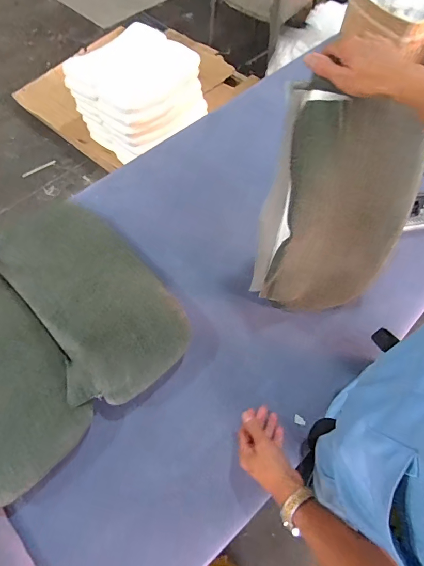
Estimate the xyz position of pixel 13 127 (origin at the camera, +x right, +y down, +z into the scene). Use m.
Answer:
(-1.144, -0.898, 2.059)

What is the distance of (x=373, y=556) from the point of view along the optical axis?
422 mm

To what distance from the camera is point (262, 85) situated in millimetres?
1014

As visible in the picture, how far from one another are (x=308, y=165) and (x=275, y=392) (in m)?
0.42

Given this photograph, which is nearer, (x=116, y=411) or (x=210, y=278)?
(x=116, y=411)

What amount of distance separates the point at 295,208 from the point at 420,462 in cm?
38.7

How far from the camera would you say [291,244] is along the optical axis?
0.58 m

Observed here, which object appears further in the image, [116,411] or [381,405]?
[116,411]

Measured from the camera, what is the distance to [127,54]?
1.56m

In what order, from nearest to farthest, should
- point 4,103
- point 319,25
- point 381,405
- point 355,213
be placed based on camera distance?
point 381,405
point 355,213
point 319,25
point 4,103

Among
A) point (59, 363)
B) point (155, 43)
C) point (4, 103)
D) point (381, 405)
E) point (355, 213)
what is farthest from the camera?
point (4, 103)

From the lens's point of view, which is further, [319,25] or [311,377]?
[319,25]

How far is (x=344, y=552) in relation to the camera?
0.43 metres

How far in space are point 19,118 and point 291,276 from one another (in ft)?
7.10

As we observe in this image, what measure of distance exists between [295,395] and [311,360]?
0.08m

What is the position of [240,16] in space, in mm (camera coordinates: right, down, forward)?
(160, -1489, 1893)

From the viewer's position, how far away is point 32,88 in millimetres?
1984

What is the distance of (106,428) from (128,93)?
1516 mm

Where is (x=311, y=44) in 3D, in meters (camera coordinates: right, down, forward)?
(0.535, -1.279, 1.804)

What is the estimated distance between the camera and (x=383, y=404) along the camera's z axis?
0.34 meters

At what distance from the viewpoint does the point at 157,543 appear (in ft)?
1.94

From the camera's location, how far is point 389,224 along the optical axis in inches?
23.47

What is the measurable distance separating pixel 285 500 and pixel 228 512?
0.518ft
